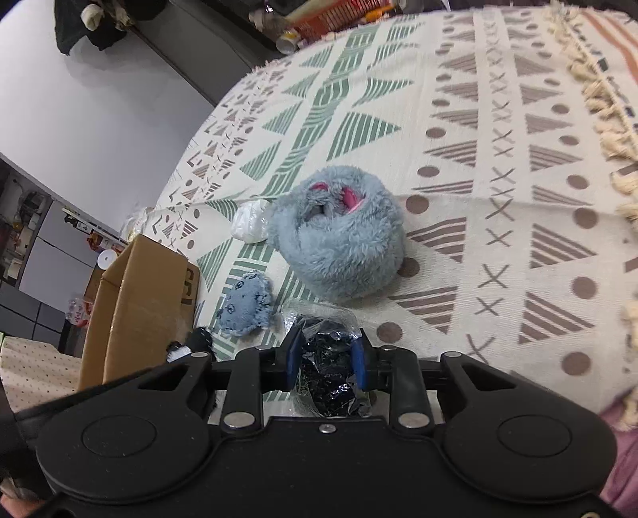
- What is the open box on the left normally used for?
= It is normally used for storing or shipping things.
- Any idea how far the spot at [406, 254] is from the crinkly black packet at pixel [331, 367]? (in inches) Just the number.
= 4.3
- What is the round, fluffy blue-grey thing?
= It looks like a plush, furry item with a pink bit in its middle opening.
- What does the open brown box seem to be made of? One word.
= Cardboard
- The spot at [119, 217] is how far from the camera? (in inches) Just the number.
= 47.8
- does the spot at [406, 254] sit closer to the lens than the crinkly black packet at pixel [331, 367] does
True or false?
= False.
